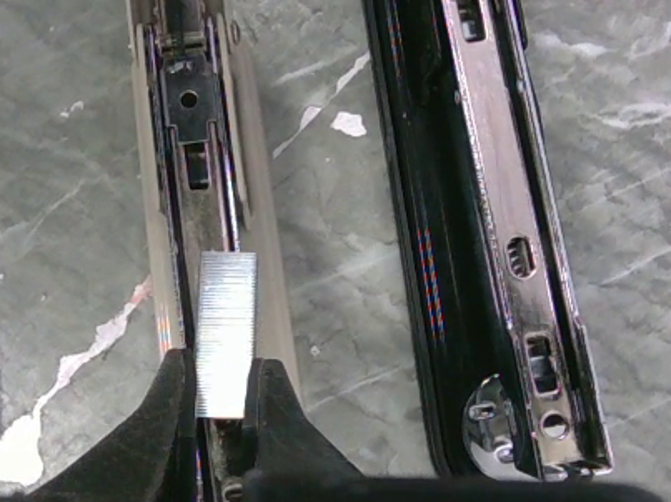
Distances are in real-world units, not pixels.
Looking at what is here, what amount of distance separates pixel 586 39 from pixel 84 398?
163 millimetres

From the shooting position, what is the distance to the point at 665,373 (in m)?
0.191

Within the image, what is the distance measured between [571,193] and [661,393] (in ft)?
0.183

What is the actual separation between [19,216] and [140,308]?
4.1cm

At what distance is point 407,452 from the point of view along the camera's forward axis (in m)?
0.186

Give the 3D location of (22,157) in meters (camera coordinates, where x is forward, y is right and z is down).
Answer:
(0.189, -0.085, -0.025)

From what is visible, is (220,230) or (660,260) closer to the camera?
(220,230)

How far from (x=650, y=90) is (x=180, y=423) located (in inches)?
6.13

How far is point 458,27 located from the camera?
0.170 meters

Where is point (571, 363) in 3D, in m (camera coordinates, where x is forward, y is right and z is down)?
(0.161, 0.051, 0.025)

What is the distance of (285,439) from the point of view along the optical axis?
97mm

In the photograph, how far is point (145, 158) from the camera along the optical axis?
0.181 m

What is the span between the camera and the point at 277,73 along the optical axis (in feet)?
0.638

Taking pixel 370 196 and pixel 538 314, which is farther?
pixel 370 196

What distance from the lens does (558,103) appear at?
19.7 centimetres

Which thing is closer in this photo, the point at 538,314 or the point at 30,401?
the point at 538,314

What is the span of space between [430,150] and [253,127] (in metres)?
0.046

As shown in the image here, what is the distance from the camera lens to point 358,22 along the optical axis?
0.646 ft

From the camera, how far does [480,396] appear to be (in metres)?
0.177

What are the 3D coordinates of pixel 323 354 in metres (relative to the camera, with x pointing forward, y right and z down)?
(0.188, -0.003, 0.027)
